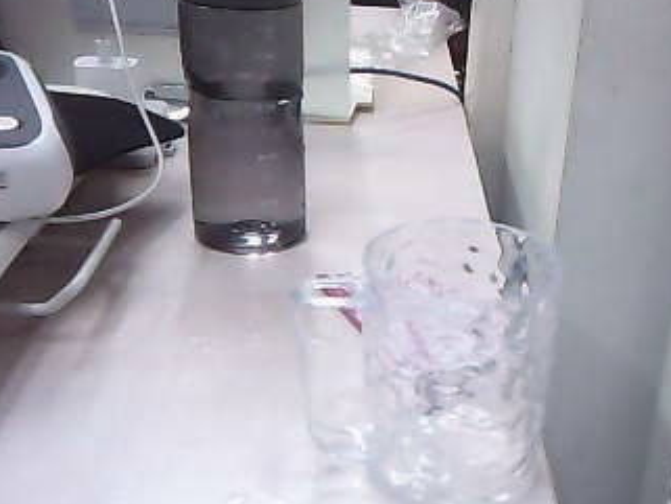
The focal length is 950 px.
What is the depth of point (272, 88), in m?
0.559
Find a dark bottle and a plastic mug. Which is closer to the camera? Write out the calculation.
Dark bottle: pixel (243, 76), depth: about 54.9 cm
Plastic mug: pixel (450, 362), depth: about 34.6 cm
Depths: 34.6 < 54.9
Closer: plastic mug
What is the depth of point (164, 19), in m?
0.800
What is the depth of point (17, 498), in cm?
37.7
